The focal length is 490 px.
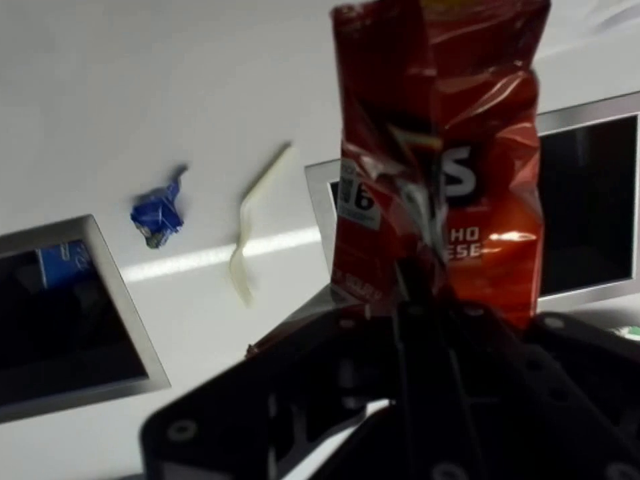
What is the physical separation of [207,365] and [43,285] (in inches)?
6.50

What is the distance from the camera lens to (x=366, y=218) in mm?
158

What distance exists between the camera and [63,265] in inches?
17.15

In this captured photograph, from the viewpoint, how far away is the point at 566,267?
443 millimetres

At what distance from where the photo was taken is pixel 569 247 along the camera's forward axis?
43.5 centimetres

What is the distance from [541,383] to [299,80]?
0.324m

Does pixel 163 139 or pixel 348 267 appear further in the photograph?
pixel 163 139

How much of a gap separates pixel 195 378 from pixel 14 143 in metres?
0.262

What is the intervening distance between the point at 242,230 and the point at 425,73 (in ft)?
0.984

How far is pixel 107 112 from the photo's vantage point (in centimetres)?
38.2

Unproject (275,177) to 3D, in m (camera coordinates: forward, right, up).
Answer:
(0.402, -0.036, 0.052)

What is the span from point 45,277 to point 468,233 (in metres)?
0.415

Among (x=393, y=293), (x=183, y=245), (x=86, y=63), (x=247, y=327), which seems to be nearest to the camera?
(x=393, y=293)

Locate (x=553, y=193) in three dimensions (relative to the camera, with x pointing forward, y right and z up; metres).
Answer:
(0.414, 0.198, 0.040)

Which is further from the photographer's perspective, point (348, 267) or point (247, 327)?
point (247, 327)

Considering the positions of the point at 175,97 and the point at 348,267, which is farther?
the point at 175,97

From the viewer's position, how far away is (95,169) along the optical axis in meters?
0.400

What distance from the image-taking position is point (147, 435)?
0.084 metres

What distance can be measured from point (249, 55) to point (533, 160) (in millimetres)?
273

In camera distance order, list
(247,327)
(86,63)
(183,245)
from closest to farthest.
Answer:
(86,63), (183,245), (247,327)

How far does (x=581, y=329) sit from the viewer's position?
0.118 metres

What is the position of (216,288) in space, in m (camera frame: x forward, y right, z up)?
(0.444, -0.094, -0.044)

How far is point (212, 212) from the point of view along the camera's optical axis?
0.415 meters
